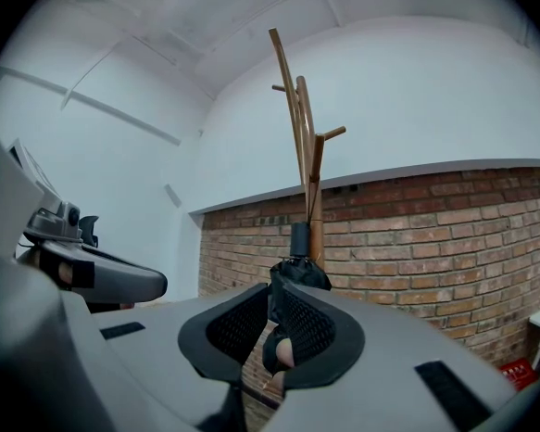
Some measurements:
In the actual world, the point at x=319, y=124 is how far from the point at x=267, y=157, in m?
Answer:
0.300 metres
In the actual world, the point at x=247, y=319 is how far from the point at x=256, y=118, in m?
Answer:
1.066 metres
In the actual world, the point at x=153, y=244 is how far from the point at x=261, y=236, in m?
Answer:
0.913 metres
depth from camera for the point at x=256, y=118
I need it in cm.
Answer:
84.6 centimetres
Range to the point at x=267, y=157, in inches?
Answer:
27.4 inches
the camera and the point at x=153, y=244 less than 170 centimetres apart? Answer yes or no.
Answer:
yes
